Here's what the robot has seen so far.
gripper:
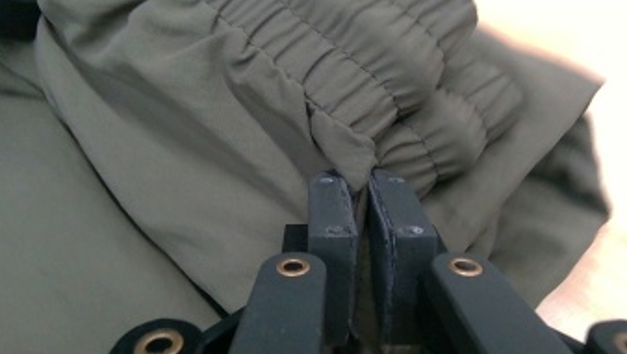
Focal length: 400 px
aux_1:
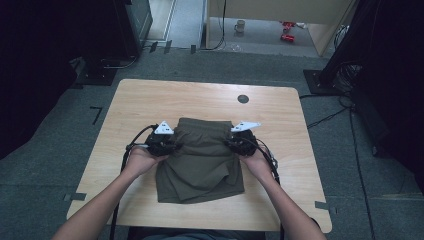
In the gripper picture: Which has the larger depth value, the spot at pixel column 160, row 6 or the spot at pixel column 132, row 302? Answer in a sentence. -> In terms of distance to the camera, between the spot at pixel column 160, row 6 and the spot at pixel column 132, row 302 the larger belongs to the spot at pixel column 160, row 6.
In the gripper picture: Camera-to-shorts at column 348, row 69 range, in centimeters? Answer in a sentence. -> The scene depth at the shorts at column 348, row 69 is 10.9 centimetres.
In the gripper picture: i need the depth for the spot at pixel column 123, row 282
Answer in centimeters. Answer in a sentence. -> Seen from the camera, the spot at pixel column 123, row 282 lies at a depth of 10.9 centimetres.
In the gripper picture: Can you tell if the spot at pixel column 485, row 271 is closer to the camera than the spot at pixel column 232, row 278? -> yes
